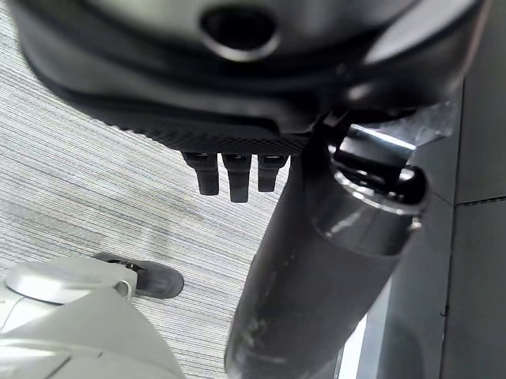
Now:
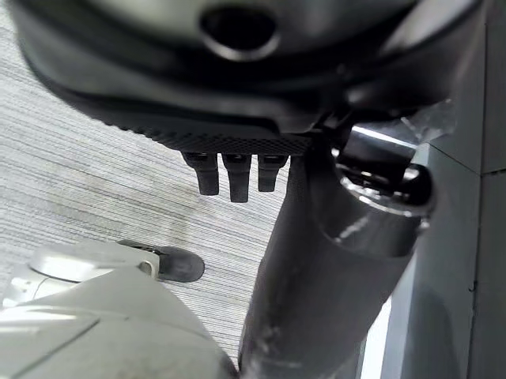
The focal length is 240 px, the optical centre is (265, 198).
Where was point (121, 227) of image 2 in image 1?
[100, 238]
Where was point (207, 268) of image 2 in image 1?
[186, 284]
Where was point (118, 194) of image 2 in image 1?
[101, 205]
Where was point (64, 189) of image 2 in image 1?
[45, 198]
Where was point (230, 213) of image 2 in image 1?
[214, 230]
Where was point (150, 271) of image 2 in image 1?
[127, 291]
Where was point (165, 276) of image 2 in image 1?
[142, 292]
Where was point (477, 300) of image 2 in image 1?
[448, 326]
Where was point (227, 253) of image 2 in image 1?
[208, 269]
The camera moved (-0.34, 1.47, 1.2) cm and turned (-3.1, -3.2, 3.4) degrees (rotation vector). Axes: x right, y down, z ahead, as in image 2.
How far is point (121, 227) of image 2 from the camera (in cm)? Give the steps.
Match in image 1: (100, 238)
Lens distortion: small
Without the rotation = (100, 238) rotated by (3.1, 3.2, -3.4) degrees = (122, 232)
Parallax in y = 232 − 227 = 5 px, too small to triangulate
Depth ≈ 49.3 cm
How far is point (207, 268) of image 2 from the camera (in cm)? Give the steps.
Match in image 1: (186, 284)
Lens distortion: small
Without the rotation = (186, 284) rotated by (3.1, 3.2, -3.4) degrees = (207, 272)
Parallax in y = 272 − 268 = 4 px, too small to triangulate
Depth ≈ 55.1 cm
